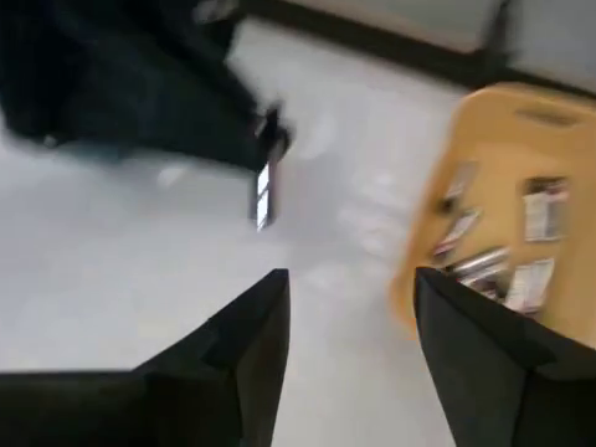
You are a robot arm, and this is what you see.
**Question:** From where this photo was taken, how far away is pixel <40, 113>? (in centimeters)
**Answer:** about 13 centimeters

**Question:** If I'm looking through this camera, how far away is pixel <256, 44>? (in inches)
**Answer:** about 14 inches

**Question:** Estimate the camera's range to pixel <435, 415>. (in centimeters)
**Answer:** about 26 centimeters

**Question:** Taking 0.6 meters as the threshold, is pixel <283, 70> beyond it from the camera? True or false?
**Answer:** false

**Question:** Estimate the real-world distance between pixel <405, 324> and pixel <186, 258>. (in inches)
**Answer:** about 7 inches

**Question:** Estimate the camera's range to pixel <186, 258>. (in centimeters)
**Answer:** about 32 centimeters

